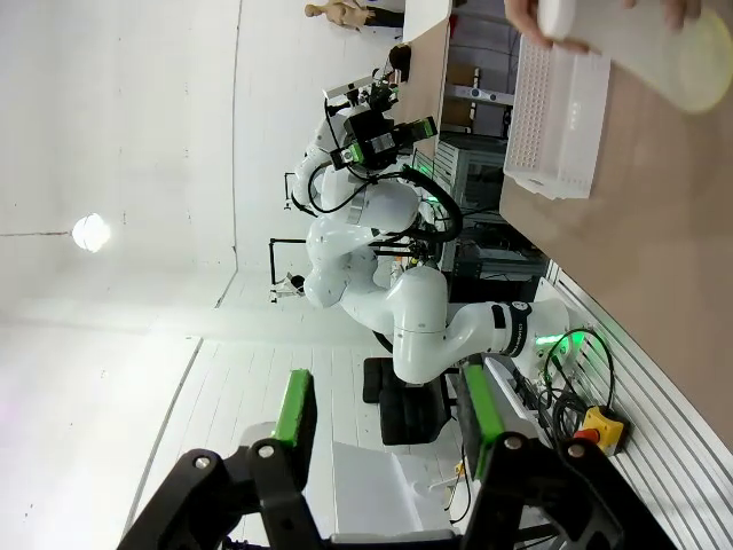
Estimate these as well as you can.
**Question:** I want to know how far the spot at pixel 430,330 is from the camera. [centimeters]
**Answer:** 83cm

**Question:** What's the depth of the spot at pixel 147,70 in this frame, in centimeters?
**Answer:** 330cm

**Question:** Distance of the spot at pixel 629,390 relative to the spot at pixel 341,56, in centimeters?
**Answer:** 378cm

